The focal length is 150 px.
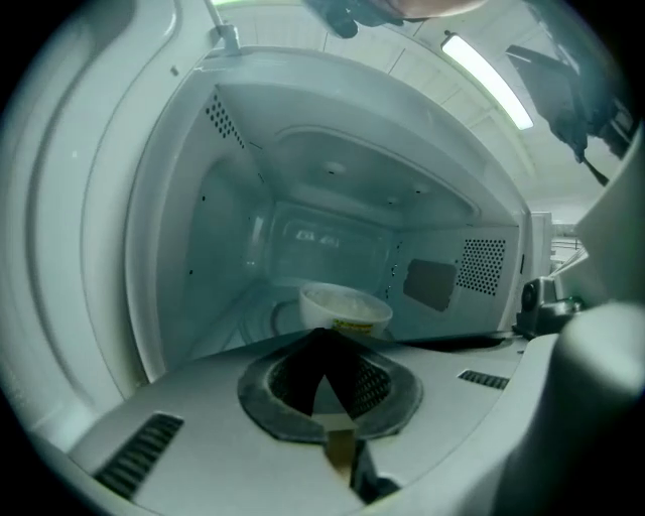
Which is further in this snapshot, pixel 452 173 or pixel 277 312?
pixel 277 312

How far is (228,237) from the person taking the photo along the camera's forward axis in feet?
0.55

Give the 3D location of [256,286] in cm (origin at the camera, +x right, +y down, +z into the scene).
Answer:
(-12.1, 5.6, 26.5)

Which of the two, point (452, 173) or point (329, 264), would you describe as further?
point (329, 264)

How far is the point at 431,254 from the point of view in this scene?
0.722 feet

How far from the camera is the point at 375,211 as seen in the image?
0.819 ft

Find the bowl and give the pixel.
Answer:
(346, 307)

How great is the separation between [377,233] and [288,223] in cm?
19.4

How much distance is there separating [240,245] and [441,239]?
12.29 inches

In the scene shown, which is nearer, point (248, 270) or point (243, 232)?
point (243, 232)

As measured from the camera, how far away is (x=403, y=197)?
0.588 feet

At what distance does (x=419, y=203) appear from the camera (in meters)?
0.18

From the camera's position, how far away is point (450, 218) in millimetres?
175

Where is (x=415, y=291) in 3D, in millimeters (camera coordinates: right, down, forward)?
(163, 62, 237)

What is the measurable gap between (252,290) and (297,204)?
7.08 inches

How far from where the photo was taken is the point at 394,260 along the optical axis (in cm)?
31.3

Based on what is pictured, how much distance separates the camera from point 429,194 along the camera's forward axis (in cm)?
15.1

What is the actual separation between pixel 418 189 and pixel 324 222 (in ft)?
0.63
